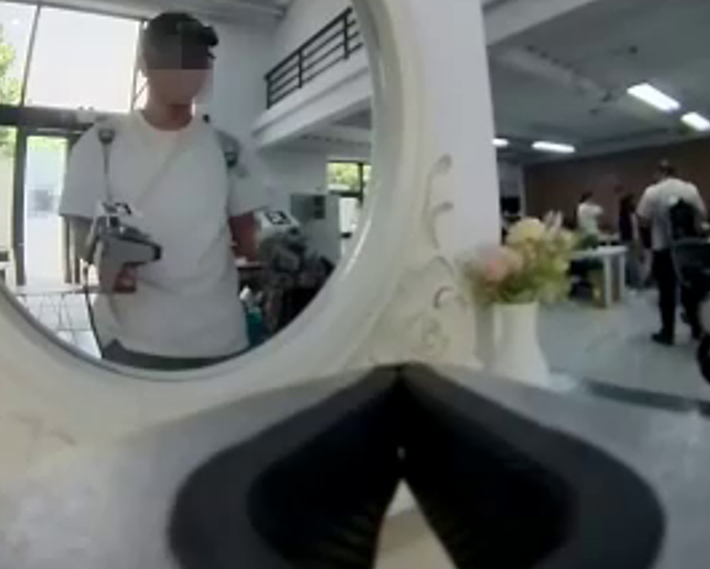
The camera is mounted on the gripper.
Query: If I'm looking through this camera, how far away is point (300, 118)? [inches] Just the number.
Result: 16.6
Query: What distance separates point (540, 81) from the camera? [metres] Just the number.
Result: 3.304
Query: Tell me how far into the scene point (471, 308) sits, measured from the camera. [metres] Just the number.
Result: 0.574
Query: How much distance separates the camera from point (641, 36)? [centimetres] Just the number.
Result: 245.7
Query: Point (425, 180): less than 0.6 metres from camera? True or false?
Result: True
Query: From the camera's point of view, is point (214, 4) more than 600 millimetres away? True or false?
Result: False
